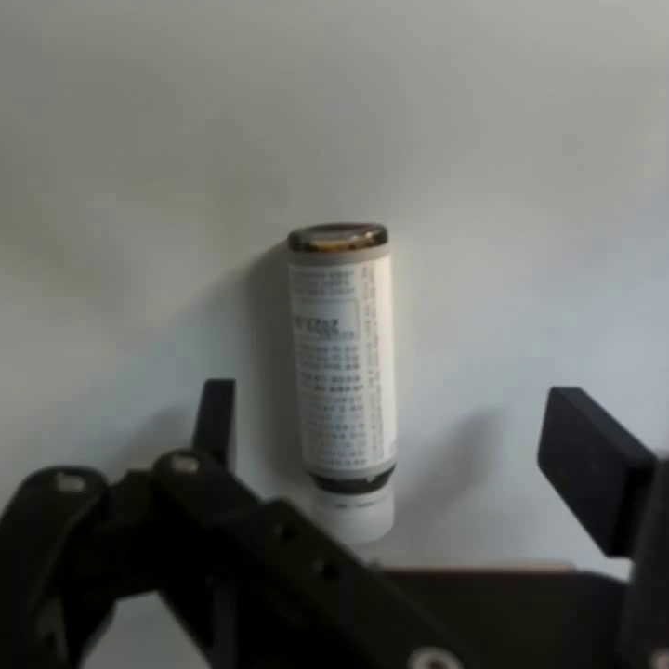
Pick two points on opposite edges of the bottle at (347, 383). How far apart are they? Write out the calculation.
Physical size ~ 2.3 cm
Opposite edges: (295, 386), (395, 382)
Size in the image = sqrt((395 - 295)**2 + (386 - 382)**2) = 100 px
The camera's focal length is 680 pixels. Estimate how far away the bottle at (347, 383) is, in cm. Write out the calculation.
Distance = focal length * physical size / size in the image = 680 * 2.3 / 100 = 15.6 cm
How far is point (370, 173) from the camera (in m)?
0.164
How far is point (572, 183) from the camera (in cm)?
16.6
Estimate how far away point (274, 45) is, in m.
0.156
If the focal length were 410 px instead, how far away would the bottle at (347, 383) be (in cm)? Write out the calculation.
Distance = focal length * physical size / size in the image = 410 * 2.3 / 100 = 9.4 cm
